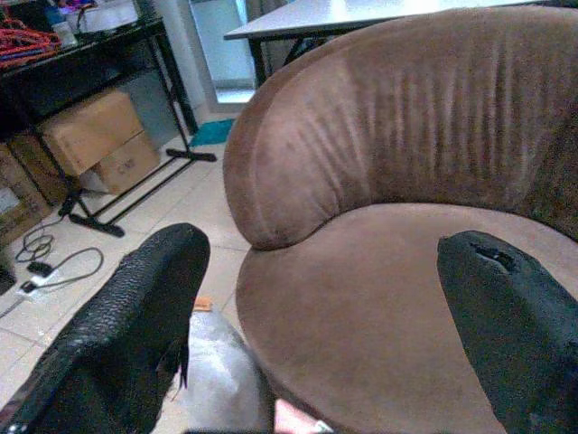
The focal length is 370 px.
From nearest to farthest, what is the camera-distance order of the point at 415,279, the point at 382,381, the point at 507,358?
1. the point at 507,358
2. the point at 382,381
3. the point at 415,279

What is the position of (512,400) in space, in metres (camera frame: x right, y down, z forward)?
(0.043, 0.036, 0.071)

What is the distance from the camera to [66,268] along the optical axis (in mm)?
1474

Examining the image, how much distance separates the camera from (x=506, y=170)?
725mm

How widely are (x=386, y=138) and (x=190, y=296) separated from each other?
760 millimetres

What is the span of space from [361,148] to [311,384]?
1.601 feet

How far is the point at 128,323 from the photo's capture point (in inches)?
2.44

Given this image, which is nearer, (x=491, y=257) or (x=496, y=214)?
(x=491, y=257)

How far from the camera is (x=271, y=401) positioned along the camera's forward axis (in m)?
0.65

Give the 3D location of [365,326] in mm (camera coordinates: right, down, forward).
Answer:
(115, 171, 574)

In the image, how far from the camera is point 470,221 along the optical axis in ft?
2.45

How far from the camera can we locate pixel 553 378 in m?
0.06

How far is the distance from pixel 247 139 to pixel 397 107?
321 mm

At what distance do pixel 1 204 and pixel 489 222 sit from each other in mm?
1936

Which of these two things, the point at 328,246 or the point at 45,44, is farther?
the point at 45,44

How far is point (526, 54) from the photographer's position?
26.40 inches

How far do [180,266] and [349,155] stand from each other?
2.461 feet

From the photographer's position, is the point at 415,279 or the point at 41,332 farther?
the point at 41,332

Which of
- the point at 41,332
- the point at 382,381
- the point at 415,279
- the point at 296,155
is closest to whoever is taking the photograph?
the point at 382,381

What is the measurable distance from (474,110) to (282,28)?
0.55m

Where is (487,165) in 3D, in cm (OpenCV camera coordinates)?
(39.4, -10.5, 73.8)

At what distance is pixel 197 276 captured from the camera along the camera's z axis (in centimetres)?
9.2

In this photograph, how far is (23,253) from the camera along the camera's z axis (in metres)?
1.61
